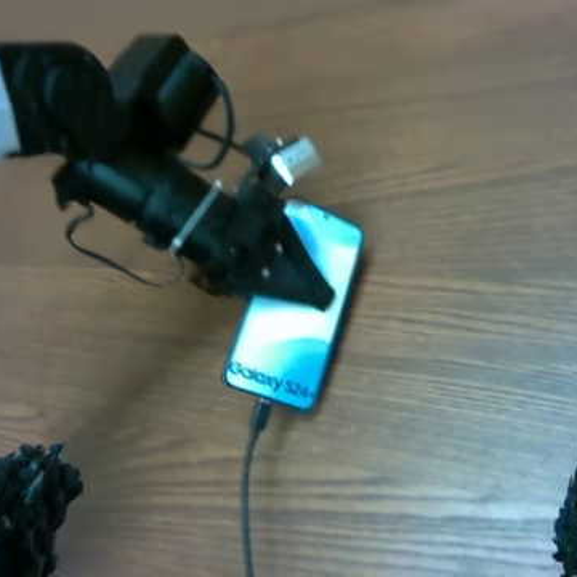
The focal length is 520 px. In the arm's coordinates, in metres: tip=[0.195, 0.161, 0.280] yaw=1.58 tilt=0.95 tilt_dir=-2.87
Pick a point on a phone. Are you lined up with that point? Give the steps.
Phone: at (278, 367)
Spot straight below the gripper: (471, 536)
Offset right in the image: about -0.128 m
Offset up in the image: about 0.117 m
Image right, in the arm's axes = (cos(yaw), sin(yaw)) = (cos(1.58), sin(1.58)) = (-0.009, 1.000)
Image up, in the arm's axes = (-sin(yaw), cos(yaw)) = (-1.000, -0.009)
Move = offset right * image right + offset up * image up = -0.128 * (-0.009, 1.000) + 0.117 * (-1.000, -0.009) = (-0.116, -0.129) m
New position = tip + move = (0.195, 0.161) + (-0.116, -0.129) = (0.079, 0.032) m
Length of the move = sqrt((-0.116)^2 + (-0.129)^2) = 0.173 m
Lined up (within 0.02 m)? 0.173 >= 0.02, so no
